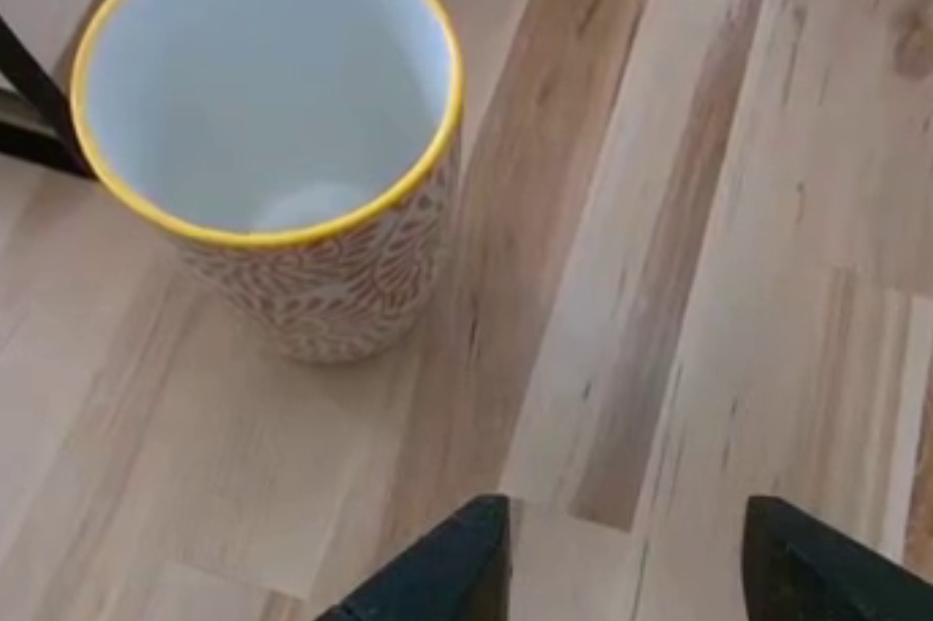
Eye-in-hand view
Question: What's the forward offset of the white yellow-rimmed mug at <269, 136> from the fingertips along the tool axis?
Answer: 180 mm

Question: Move the end effector until it points at the white yellow-rimmed mug at <269, 136> — how far in each direction, sideways and vertical?
Answer: 99 mm left and 35 mm up

